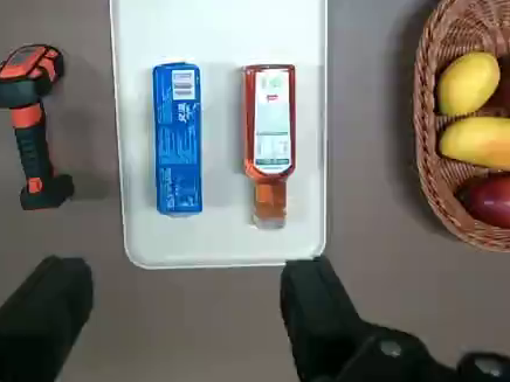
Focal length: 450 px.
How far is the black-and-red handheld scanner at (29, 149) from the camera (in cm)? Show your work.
Real span ≈ 19.4 cm
Opposite edges: (22, 46), (34, 208)
Span in the image = sqrt((34 - 22)^2 + (208 - 46)^2) = 162 px
Distance = focal length * real span / span in the image = 450 * 19.4 / 162 = 53.9 cm
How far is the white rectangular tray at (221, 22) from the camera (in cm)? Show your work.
Real span ≈ 26.5 cm
Opposite edges: (118, 122), (326, 117)
Span in the image = sqrt((326 - 118)^2 + (122 - 117)^2) = 208 px
Distance = focal length * real span / span in the image = 450 * 26.5 / 208 = 57.3 cm
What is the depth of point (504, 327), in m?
0.617
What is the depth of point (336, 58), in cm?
56.6
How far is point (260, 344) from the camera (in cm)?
62.1
